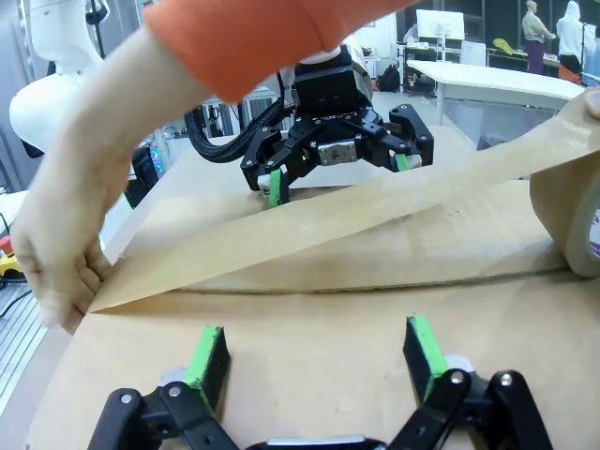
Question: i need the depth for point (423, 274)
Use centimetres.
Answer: 18.6 centimetres.

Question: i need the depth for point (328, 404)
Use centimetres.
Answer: 11.6 centimetres.

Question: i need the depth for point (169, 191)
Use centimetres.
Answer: 55.2 centimetres.

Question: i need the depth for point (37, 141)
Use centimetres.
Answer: 44.5 centimetres.

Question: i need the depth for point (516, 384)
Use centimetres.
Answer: 8.1 centimetres.

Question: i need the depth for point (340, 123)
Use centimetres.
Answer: 27.2 centimetres.

